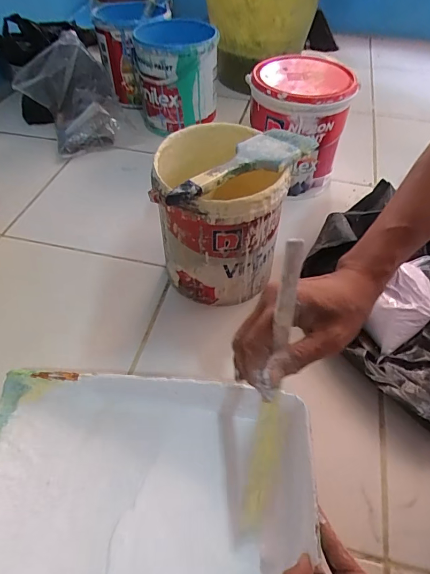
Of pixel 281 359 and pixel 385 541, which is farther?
pixel 385 541

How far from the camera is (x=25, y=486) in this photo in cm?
38.3

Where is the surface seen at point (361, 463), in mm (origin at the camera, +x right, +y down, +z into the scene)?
(165, 198, 426)

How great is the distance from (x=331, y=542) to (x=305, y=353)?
16.6 centimetres

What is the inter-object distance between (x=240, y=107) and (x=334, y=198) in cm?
43.1

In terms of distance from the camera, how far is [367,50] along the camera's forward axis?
129.7cm

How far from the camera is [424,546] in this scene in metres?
0.384

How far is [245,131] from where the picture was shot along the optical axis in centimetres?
53.5

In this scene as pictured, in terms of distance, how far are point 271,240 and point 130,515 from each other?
14.18 inches

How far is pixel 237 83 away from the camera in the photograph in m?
1.061

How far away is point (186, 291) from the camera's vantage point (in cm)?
56.6

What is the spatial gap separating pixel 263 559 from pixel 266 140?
452 millimetres

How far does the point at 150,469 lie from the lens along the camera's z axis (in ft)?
1.285

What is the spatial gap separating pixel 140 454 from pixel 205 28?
0.864 m

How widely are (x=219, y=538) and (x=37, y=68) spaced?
934 mm

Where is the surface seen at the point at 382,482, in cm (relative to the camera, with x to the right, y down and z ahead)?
(18.4, 21.5, 41.9)

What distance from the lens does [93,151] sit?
2.708 ft

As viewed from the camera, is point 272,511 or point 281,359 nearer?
point 281,359

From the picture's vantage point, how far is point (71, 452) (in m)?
0.401

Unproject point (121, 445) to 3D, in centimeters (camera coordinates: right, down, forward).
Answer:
(-10.0, 16.8, 40.3)

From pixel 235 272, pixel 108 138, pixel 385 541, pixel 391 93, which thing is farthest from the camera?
pixel 391 93

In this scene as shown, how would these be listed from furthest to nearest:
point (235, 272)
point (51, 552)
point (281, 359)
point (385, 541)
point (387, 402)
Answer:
point (235, 272), point (387, 402), point (385, 541), point (51, 552), point (281, 359)

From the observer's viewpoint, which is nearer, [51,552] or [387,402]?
[51,552]
